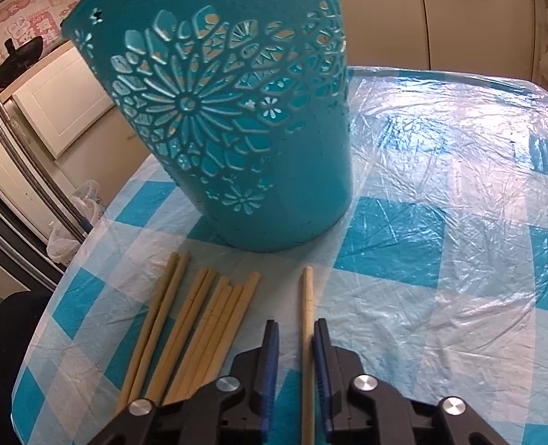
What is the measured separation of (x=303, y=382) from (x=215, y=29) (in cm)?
13.7

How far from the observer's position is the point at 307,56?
0.305ft

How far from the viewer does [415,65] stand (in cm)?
78.6

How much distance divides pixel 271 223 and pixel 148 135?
0.075 m

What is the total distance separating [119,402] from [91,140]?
1121 millimetres

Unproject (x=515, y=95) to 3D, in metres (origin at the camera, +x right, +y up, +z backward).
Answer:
(0.254, 0.152, -0.203)

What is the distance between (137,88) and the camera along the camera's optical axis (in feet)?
0.299

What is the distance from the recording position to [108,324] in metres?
0.166

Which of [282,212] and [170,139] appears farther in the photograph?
[282,212]

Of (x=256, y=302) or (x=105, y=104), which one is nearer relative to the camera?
(x=256, y=302)

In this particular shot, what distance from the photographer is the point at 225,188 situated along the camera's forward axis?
0.129 m

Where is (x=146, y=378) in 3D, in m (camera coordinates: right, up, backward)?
(-0.073, -0.083, -0.129)

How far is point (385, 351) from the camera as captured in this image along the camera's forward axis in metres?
0.106

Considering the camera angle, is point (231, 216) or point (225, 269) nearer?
point (231, 216)

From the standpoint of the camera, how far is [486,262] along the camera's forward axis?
11.5cm

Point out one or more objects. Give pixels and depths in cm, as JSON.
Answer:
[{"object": "single chopstick", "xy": [307, 367], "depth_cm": 11.1}, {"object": "checked tablecloth", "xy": [484, 274], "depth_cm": 11.1}]

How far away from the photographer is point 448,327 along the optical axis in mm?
102

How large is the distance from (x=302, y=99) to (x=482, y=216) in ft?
0.395
